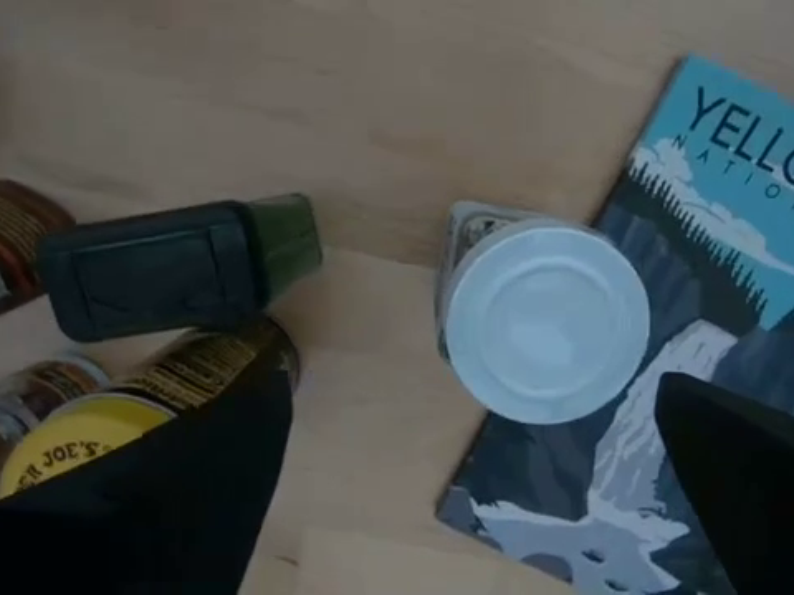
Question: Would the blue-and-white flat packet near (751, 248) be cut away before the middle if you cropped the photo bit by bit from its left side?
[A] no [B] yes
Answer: A

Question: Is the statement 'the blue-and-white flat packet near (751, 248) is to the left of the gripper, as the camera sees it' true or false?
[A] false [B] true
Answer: A

